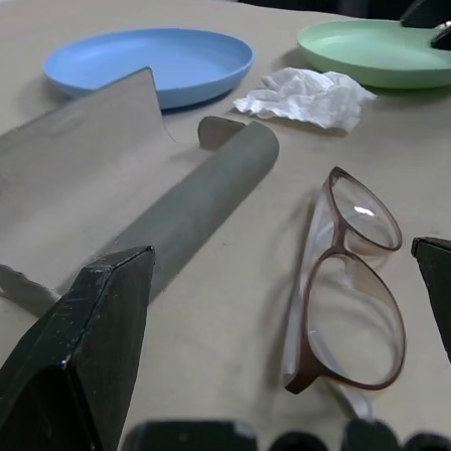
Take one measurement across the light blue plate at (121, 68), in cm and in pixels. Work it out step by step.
Real span ≈ 17.5 cm
Endpoints: (44, 68), (249, 68)
Span in the image = 249 - 44 = 205 px
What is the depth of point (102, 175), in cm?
23.4
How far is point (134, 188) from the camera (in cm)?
23.1
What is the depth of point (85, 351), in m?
0.062
